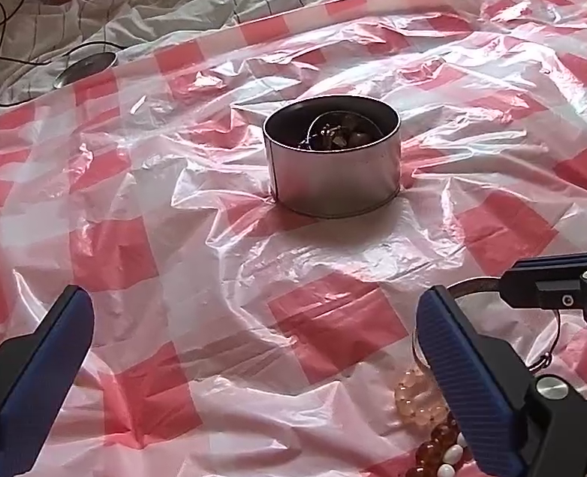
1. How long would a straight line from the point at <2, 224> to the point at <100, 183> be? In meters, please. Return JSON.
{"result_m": 0.086}
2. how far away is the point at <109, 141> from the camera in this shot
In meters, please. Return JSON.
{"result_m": 0.393}
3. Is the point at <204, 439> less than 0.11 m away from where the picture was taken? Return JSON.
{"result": false}
